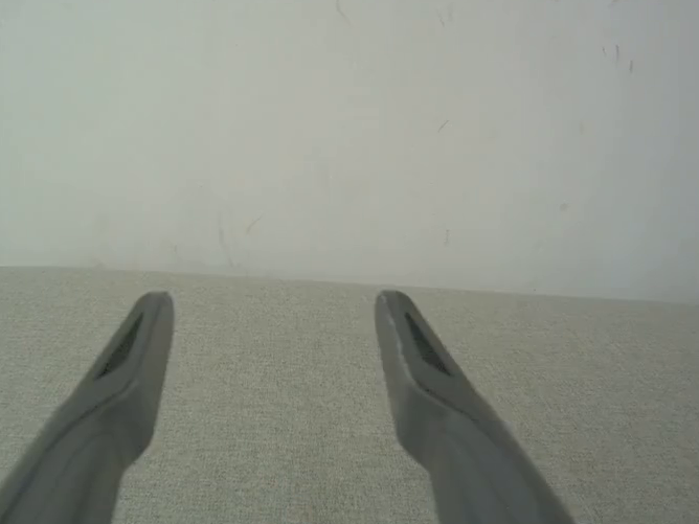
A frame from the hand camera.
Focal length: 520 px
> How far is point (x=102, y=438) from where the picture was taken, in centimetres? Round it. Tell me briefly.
The camera sees point (x=102, y=438) at a depth of 7 centimetres.
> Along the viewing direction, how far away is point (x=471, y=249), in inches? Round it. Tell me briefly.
From the lens, point (x=471, y=249) is about 25 inches away.
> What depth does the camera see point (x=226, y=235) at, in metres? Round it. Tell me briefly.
Relative to the camera, point (x=226, y=235) sits at a depth of 0.61 metres.
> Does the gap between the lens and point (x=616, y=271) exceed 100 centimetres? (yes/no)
No.
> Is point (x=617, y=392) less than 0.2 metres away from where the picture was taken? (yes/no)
No.
